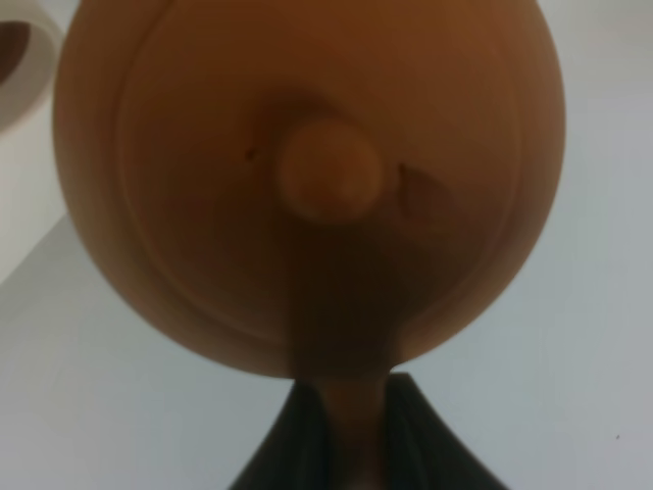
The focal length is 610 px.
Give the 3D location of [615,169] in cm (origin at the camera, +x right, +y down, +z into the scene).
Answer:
(13.8, -3.7, 29.4)

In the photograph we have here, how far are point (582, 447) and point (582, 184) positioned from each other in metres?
0.14

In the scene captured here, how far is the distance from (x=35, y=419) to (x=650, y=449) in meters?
0.32

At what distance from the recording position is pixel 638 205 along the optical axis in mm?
296

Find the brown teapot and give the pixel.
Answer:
(305, 174)

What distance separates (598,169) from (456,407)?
0.14 meters

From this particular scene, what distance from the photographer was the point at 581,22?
285 mm

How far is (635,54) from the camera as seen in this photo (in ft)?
0.93

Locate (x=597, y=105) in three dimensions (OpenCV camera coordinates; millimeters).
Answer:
(127, -67, 289)

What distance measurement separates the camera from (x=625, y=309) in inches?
12.04

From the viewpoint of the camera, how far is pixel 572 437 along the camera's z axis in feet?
1.05

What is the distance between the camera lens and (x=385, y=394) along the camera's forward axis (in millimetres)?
104

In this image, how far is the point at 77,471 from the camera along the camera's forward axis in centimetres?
32.8

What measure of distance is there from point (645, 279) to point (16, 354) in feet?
1.05

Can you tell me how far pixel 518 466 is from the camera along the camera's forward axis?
0.33 metres
